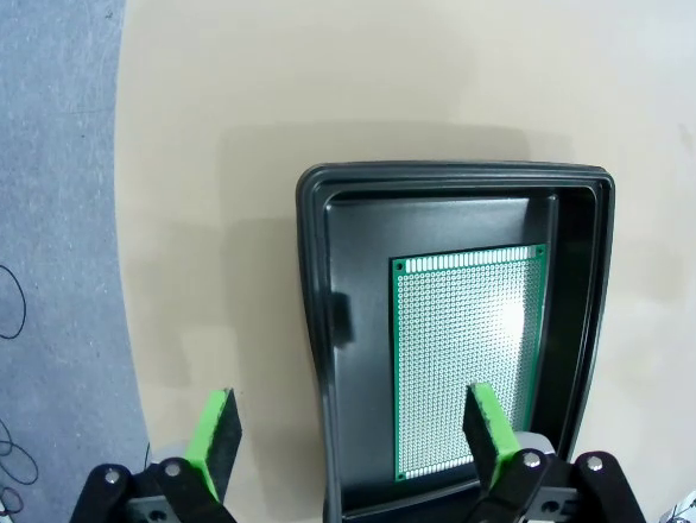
- Let me know whether the green BCB @ (x=464, y=370) is farther from the camera than 40 centimeters. (Y/N)
= N
- Let me know whether pixel (x=480, y=164) is farther from the camera than 22 centimeters. (Y/N)
= N
- Let me know whether pixel (x=223, y=65) is farther from the camera than 33 centimeters. (Y/N)
= N
- Let me know whether pixel (x=606, y=75) is farther from the camera than 40 centimeters. (Y/N)
= N
- Let me know whether pixel (x=219, y=219) is farther from the camera than 7 centimeters. (Y/N)
= Y
- Let me know whether pixel (x=266, y=512) is farther from the camera than 36 centimeters. (Y/N)
= N
